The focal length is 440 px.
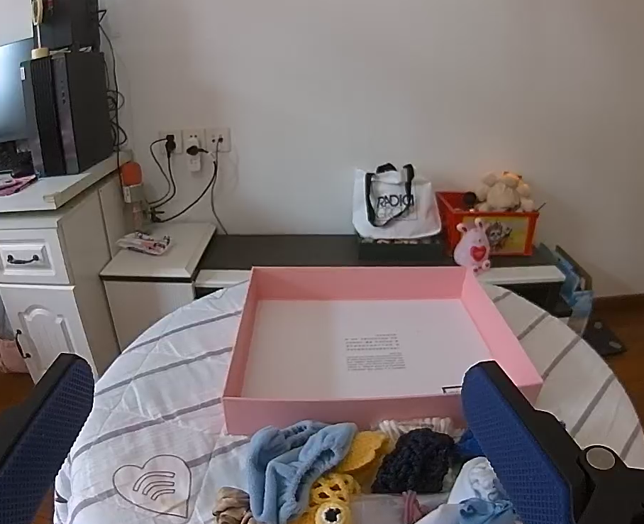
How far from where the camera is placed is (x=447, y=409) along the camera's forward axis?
31.8 cm

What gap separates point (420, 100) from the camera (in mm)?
1566

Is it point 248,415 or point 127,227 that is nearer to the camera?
point 248,415

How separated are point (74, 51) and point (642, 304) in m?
2.710

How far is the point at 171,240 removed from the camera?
4.957 ft

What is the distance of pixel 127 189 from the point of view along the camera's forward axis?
1517mm

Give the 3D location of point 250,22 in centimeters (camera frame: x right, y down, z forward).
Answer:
(-24.1, -85.5, 142.1)

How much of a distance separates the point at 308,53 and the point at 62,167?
3.106 ft

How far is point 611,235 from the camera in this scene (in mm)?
1818

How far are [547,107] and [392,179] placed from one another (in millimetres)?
764

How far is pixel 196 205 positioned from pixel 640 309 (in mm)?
2148

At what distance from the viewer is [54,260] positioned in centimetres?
117.3

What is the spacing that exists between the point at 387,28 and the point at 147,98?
935 millimetres

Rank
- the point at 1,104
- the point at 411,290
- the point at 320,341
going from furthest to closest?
the point at 1,104
the point at 411,290
the point at 320,341

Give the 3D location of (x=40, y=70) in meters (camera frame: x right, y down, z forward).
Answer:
(-0.890, -0.606, 1.120)

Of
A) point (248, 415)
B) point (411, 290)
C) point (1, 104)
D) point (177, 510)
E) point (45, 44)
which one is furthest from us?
point (1, 104)

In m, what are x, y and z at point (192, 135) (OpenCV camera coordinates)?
(-0.481, -0.471, 1.579)

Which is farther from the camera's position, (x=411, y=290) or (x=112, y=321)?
(x=112, y=321)

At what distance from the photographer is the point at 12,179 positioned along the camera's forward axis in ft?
4.003

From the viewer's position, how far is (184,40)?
143.0 centimetres

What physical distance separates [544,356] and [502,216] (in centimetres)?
115.7

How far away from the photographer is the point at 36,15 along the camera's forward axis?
43.16 inches

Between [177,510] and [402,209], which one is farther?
[402,209]
